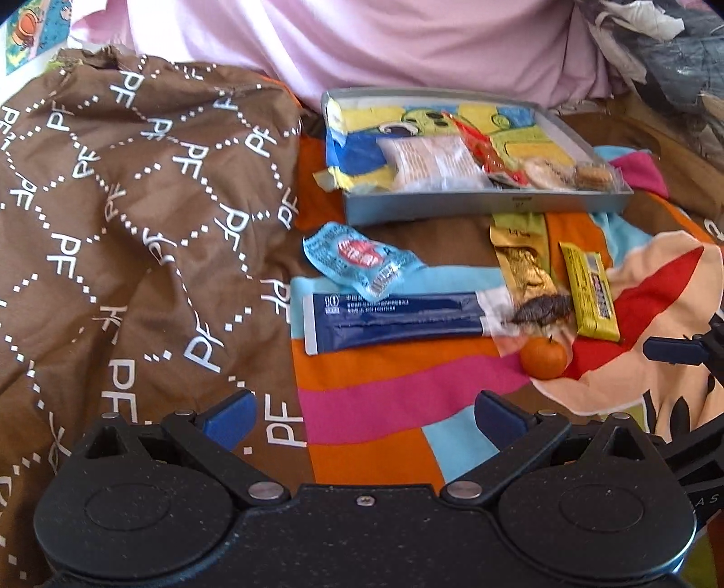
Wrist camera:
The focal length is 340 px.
Prompt: Which of point column 584, row 306 or point column 170, row 369 is the shorter distance from the camera?
Options: point column 170, row 369 | point column 584, row 306
Response: point column 170, row 369

Prompt: Of the two, point column 434, row 294 and point column 525, row 51, which is closest to the camera?
Options: point column 525, row 51 | point column 434, row 294
Response: point column 434, row 294

Prompt: Can you tell how far point column 350, row 149 is from the camera?
Options: 22 cm | 35 cm | 54 cm | 14 cm
Response: 35 cm

